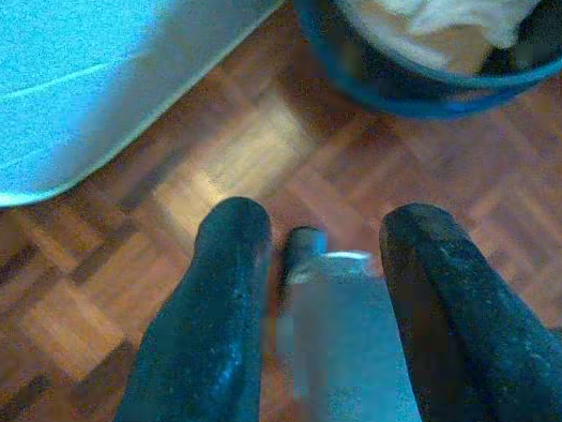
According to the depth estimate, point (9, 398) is 61.9 cm from the camera.
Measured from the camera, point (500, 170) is 62.6 cm away.
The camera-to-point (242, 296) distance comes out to 6.6 cm.
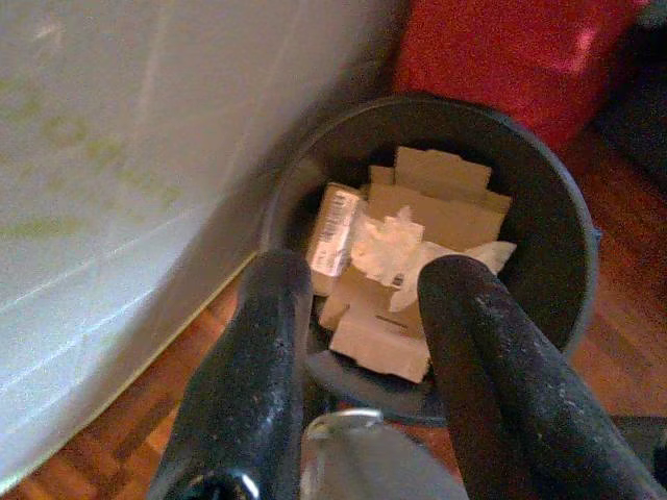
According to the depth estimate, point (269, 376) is 6.1 cm from the camera.
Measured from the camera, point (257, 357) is 6.3 cm away.
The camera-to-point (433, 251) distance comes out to 42.4 cm.
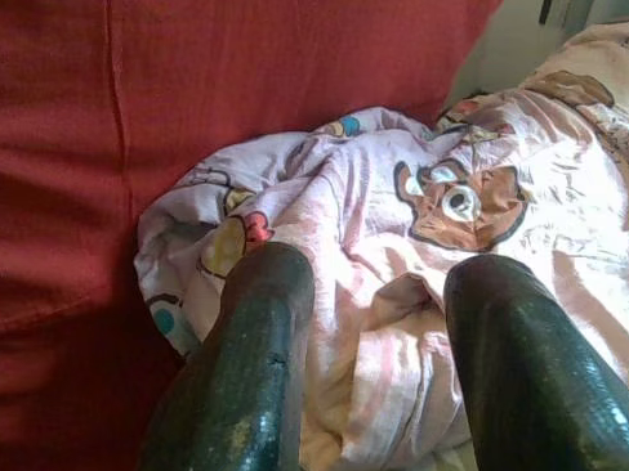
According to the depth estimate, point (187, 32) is 39.5 cm from the camera.
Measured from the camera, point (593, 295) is 43.3 cm away.
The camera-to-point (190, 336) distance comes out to 46.5 cm.
